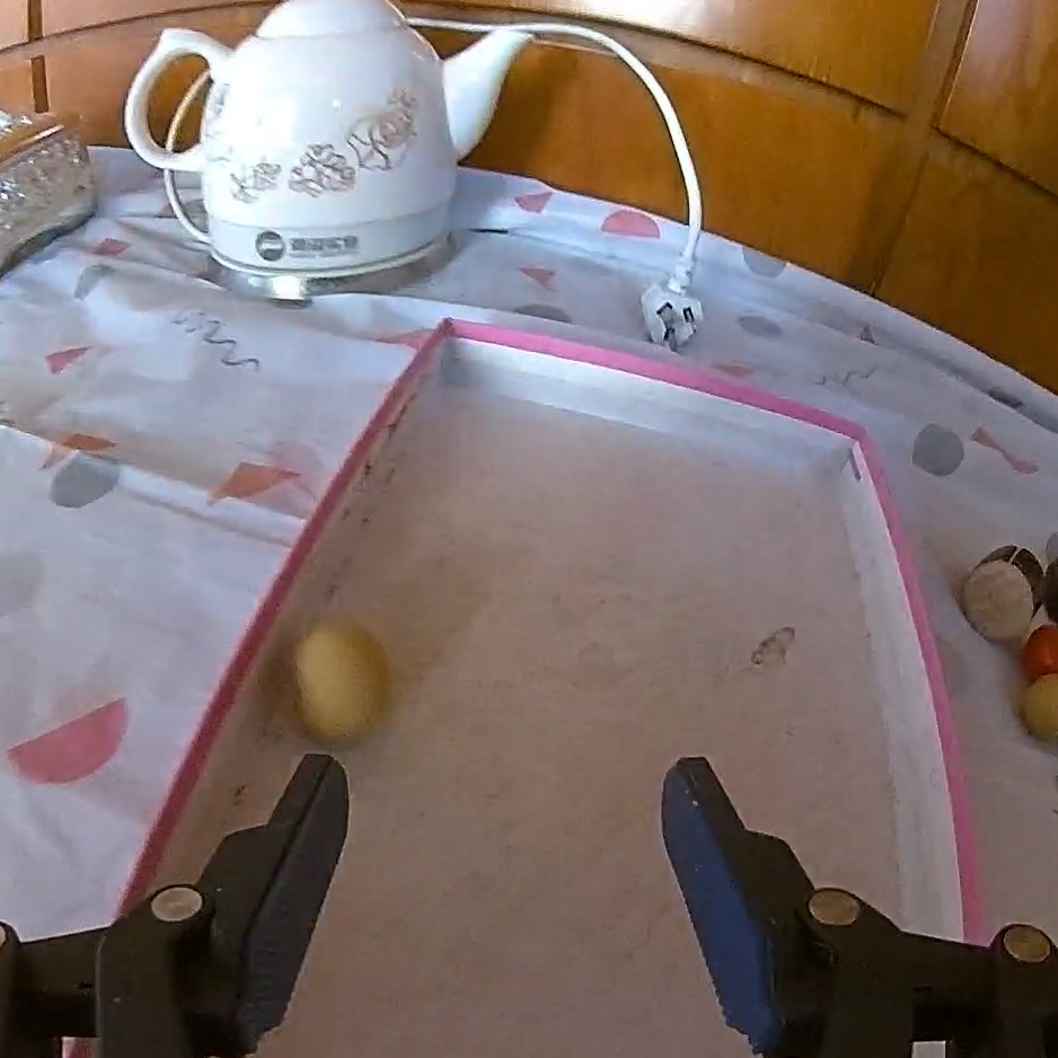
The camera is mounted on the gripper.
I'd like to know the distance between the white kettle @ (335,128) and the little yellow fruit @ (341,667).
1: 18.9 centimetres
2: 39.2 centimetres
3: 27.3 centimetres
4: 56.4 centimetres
3: 27.3 centimetres
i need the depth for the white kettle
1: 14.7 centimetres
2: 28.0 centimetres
2: 28.0 centimetres
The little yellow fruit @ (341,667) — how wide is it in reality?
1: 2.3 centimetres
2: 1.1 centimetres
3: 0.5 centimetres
1: 2.3 centimetres
